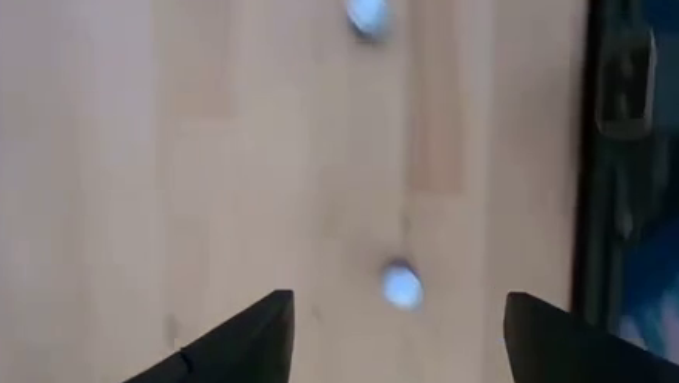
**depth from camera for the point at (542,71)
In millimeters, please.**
276

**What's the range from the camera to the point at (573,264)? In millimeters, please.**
282

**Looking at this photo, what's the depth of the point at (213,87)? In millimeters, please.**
286

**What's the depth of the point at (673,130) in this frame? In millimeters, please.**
219

